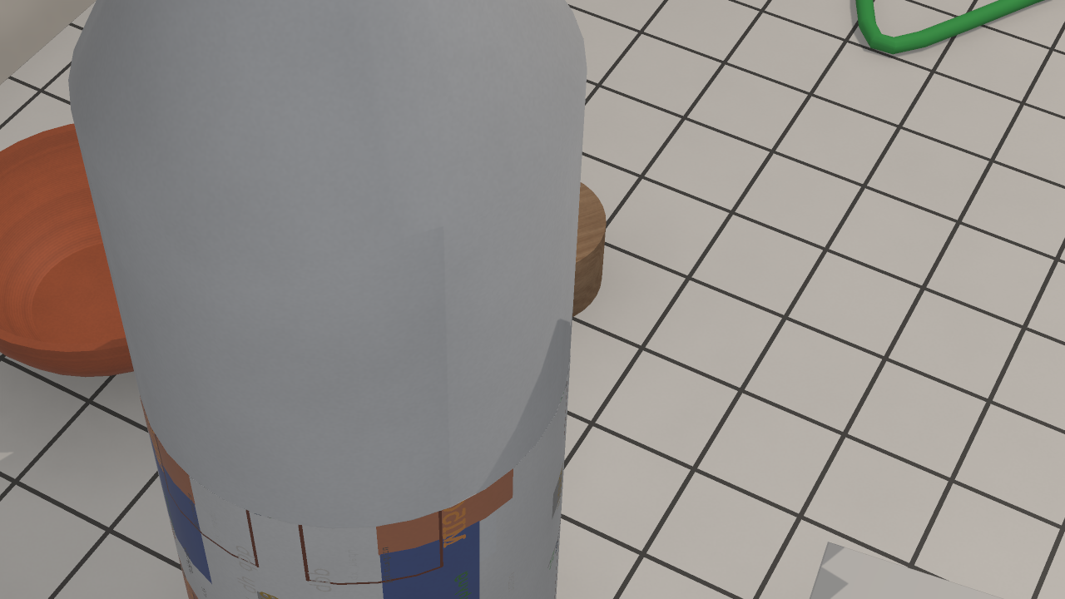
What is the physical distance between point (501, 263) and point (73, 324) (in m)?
0.30

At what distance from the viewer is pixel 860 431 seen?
1.765 feet

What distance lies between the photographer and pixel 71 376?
21.48 inches

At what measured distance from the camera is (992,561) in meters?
0.51

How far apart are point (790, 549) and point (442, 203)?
27.0 cm

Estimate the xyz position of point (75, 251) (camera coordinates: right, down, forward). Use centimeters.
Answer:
(-15.2, -1.6, 57.5)

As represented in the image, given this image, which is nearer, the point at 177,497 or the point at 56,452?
the point at 177,497

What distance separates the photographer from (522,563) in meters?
0.37

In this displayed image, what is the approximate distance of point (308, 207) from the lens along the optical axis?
0.27 m

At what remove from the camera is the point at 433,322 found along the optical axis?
28.8 cm

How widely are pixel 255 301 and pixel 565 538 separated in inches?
9.73

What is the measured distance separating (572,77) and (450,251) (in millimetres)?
37

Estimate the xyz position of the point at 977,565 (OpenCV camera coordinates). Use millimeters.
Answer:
(130, 78, 507)

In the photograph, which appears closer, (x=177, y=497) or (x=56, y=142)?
(x=177, y=497)

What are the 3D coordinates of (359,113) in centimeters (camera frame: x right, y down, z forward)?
(-2.6, -2.8, 26.1)

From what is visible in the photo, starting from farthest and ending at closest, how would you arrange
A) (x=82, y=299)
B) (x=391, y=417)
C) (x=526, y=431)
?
1. (x=82, y=299)
2. (x=526, y=431)
3. (x=391, y=417)

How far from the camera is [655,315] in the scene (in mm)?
567

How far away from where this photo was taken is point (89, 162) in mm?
285

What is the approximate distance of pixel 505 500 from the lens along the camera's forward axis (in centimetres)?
34.2

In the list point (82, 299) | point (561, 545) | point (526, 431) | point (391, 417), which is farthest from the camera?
point (82, 299)

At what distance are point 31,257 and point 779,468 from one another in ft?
0.82

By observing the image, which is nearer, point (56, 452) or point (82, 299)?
point (56, 452)

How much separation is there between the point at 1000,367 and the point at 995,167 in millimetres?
93
